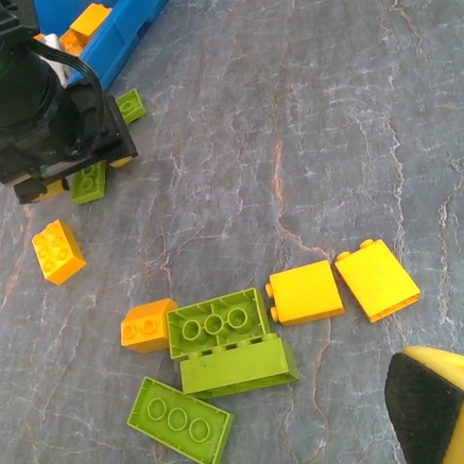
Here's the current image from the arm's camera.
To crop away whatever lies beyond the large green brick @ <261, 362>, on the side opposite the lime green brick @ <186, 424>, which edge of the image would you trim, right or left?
right
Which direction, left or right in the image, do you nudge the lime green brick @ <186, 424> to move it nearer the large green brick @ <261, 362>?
right
